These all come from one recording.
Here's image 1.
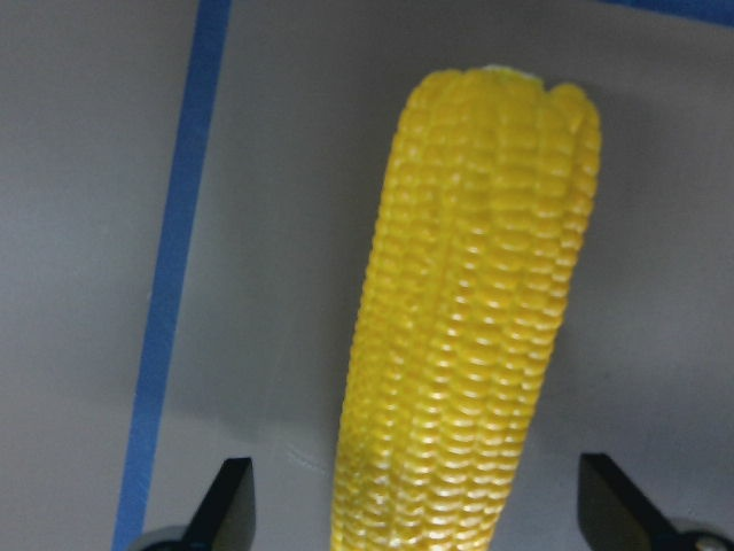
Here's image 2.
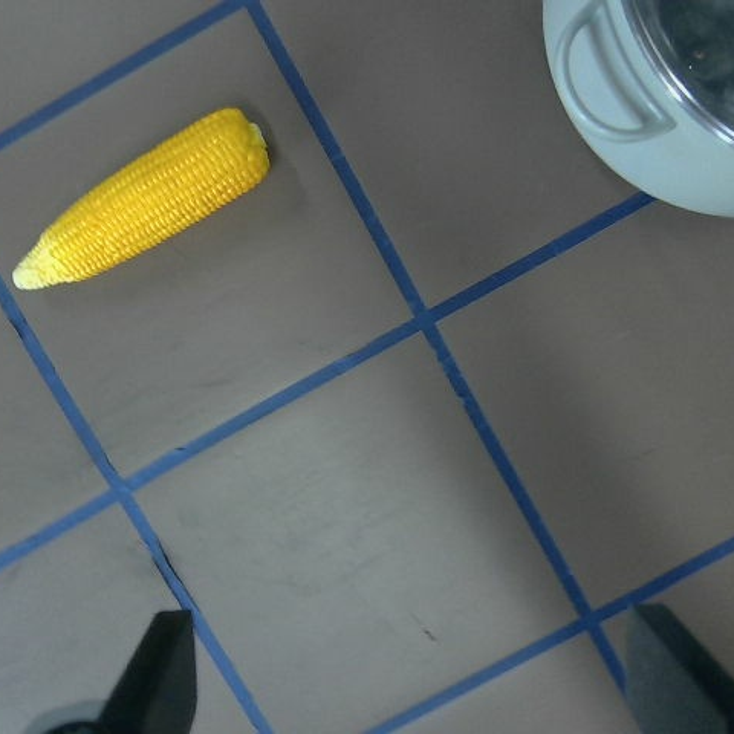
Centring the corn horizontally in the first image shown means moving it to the left.
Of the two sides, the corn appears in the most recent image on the left.
